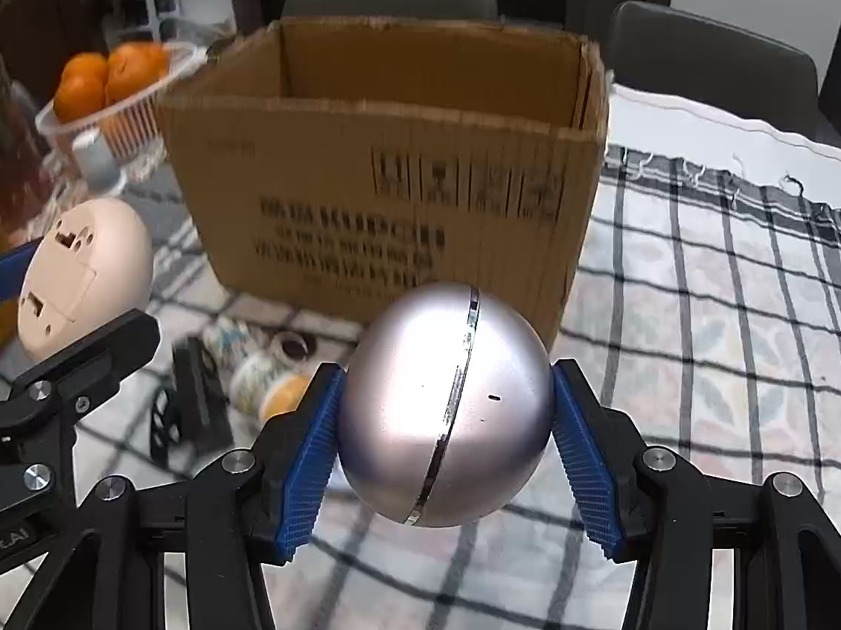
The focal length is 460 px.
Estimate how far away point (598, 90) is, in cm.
20.2
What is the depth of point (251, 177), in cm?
21.6
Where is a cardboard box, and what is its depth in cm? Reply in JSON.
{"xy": [350, 163], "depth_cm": 19.4}
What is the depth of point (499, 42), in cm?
27.7
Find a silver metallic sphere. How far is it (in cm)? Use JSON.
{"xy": [449, 394], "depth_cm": 9.6}
